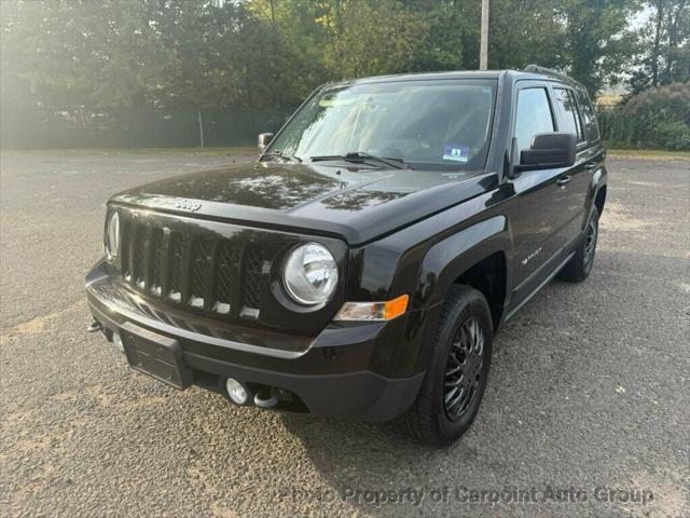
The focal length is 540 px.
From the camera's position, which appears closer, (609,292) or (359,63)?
(609,292)

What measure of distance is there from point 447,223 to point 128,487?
6.27ft

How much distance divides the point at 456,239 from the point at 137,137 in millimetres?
27566

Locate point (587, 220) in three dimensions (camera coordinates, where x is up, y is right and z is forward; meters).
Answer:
(0.36, 2.26, 5.01)

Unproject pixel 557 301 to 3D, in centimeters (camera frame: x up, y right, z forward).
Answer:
(-38, 189, 476)

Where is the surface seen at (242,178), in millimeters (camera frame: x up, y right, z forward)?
(454, -582, 3027)

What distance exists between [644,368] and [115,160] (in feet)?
64.9

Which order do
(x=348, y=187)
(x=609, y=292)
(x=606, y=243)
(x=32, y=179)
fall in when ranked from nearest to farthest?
(x=348, y=187), (x=609, y=292), (x=606, y=243), (x=32, y=179)

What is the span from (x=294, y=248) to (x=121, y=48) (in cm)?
2617

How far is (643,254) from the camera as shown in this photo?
6.23 meters

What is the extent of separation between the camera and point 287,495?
7.93 ft

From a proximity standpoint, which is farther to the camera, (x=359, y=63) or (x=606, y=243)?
(x=359, y=63)

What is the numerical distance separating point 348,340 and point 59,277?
4.43 metres

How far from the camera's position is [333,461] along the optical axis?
8.71ft

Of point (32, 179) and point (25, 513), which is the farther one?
point (32, 179)

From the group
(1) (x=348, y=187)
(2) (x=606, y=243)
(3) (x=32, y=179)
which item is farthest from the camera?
(3) (x=32, y=179)

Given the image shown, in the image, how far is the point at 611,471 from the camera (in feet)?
8.36

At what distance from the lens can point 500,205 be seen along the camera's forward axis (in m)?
2.98

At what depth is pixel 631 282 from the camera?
17.3 ft

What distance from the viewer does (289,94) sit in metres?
29.0

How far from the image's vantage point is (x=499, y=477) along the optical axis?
252cm

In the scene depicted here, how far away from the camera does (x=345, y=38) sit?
23281 mm

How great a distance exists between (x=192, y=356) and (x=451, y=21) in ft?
90.6
